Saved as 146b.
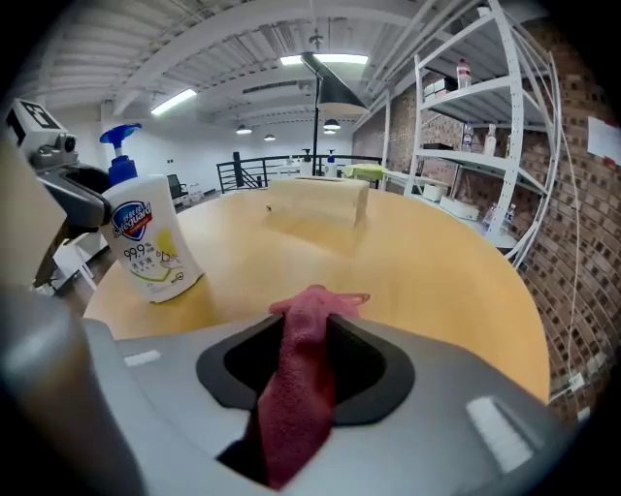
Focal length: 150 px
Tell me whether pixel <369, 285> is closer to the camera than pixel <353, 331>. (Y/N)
N
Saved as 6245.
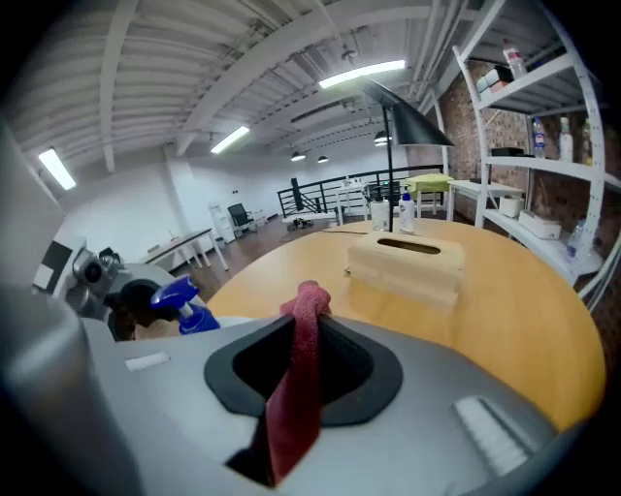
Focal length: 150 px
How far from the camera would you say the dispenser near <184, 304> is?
9.4 centimeters
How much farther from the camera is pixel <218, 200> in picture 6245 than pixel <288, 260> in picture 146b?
322.3 centimeters
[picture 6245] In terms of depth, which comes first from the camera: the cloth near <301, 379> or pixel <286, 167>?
the cloth near <301, 379>
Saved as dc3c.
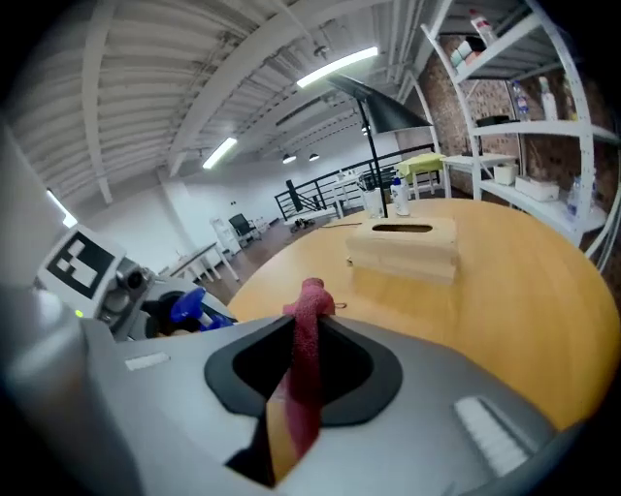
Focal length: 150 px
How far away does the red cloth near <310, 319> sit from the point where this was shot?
9.5 centimeters
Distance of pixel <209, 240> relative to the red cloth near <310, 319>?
399.6 centimeters
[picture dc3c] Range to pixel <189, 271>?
278.2 centimeters
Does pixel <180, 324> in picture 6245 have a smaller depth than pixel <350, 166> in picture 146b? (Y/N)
Y
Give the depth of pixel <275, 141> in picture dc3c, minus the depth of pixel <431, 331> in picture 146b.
405.7 centimeters
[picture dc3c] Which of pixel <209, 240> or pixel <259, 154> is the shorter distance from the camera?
pixel <209, 240>
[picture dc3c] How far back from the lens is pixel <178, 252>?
262.5 centimeters
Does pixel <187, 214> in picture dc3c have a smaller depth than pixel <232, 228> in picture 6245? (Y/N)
Y
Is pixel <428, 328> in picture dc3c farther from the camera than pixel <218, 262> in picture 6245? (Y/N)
N
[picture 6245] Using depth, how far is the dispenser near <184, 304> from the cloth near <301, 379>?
10.8 centimeters
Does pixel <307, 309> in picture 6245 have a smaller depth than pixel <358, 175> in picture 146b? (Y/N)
Y
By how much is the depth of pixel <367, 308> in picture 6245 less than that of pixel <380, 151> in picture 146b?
269.0 centimeters
